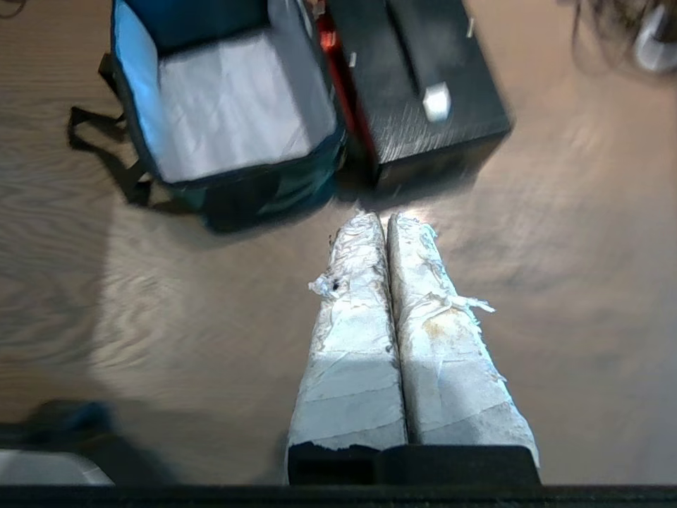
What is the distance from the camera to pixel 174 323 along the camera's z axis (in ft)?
2.011

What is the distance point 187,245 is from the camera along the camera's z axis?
63.1 centimetres

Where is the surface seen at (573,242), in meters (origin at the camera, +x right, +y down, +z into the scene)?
(0.329, -0.017, 0.626)

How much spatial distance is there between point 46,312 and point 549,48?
0.821m

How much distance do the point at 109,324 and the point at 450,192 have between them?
503 millimetres

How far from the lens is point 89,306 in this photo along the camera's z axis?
0.616 m

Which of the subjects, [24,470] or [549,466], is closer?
[24,470]

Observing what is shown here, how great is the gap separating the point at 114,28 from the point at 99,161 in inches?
7.90

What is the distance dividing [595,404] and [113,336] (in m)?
0.649

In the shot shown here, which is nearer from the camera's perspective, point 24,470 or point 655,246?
point 24,470

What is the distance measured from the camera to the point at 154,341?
1.999ft

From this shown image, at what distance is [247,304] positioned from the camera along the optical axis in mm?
618

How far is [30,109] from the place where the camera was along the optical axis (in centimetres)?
66.3

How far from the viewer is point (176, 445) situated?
588mm

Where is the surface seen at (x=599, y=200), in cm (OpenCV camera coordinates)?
(37.3, -7.6, 63.6)

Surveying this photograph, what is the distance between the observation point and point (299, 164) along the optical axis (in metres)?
0.511

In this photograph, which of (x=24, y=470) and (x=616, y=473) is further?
(x=616, y=473)

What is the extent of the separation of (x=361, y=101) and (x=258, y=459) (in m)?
0.470

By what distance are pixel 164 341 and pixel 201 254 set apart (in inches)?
5.00

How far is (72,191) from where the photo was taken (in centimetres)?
64.3

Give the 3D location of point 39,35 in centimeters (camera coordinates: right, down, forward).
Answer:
(-44.9, -32.8, 67.9)
